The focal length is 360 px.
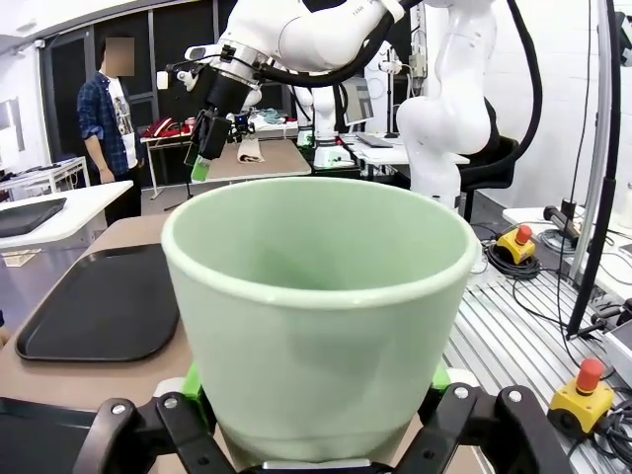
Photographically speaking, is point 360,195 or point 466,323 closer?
point 360,195

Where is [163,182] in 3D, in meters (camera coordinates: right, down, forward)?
(-2.075, -0.846, 4.535)

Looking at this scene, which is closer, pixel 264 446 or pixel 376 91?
pixel 264 446

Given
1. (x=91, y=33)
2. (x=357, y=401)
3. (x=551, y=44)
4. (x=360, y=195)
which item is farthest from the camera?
(x=91, y=33)

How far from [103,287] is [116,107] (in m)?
1.836

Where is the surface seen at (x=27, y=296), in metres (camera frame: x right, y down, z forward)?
(-2.292, 0.418, 2.160)

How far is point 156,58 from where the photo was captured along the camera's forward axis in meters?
4.009

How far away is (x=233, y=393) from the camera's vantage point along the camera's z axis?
0.263ft

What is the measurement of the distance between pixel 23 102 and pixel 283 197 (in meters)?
5.841

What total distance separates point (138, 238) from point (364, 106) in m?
2.443

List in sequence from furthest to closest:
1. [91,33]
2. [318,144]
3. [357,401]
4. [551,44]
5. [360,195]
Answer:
[91,33], [551,44], [318,144], [360,195], [357,401]

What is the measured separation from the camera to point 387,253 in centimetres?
12.9

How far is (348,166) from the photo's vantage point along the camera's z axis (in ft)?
5.936

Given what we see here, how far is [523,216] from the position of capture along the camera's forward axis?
99.2cm

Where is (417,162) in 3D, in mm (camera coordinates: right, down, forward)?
(217, -175, 731)

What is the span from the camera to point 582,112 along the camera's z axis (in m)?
1.936

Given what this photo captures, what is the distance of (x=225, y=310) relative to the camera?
2.65 inches

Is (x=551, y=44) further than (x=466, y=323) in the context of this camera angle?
Yes

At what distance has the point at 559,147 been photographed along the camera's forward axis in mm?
2266

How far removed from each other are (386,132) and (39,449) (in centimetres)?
301.0

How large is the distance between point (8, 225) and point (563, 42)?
133.38 inches

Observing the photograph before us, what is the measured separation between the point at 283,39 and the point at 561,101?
8.779 feet

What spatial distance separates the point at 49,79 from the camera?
374.2cm
